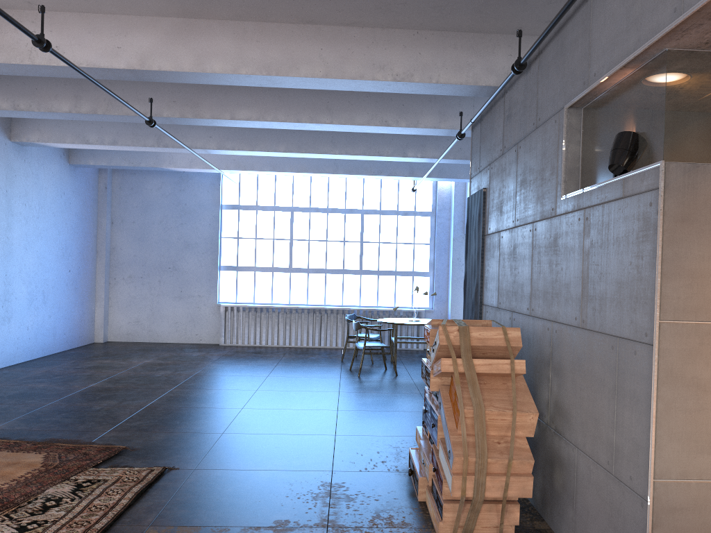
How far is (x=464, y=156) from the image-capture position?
9.80 metres

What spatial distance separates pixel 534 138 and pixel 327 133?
5.61 m

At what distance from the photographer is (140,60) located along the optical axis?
5789 millimetres

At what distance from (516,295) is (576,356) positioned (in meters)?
1.38

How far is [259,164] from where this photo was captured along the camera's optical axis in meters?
11.6

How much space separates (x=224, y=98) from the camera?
7632 mm

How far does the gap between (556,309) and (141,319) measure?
11020 millimetres

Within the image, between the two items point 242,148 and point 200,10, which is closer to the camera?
point 200,10

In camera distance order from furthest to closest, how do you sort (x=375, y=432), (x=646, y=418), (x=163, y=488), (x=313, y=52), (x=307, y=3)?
(x=375, y=432) > (x=313, y=52) > (x=307, y=3) > (x=163, y=488) > (x=646, y=418)

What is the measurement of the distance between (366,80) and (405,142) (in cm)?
389

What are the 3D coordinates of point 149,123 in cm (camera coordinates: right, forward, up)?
(-266, 704, 179)

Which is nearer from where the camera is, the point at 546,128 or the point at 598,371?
the point at 598,371

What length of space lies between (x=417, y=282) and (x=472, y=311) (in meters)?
7.02

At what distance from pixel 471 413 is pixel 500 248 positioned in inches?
89.5

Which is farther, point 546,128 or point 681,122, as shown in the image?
point 546,128

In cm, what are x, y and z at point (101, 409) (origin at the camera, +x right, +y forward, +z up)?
(-312, 686, -145)

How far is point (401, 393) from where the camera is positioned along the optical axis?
8.28 metres

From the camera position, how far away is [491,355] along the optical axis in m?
3.94

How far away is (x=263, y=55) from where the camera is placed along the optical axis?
584cm

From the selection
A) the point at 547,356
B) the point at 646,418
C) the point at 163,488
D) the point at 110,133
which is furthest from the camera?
the point at 110,133

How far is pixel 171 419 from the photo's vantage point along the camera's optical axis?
6.51 meters

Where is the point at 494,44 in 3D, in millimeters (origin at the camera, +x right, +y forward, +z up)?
(1093, 5959, 2280)

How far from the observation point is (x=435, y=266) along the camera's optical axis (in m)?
13.4
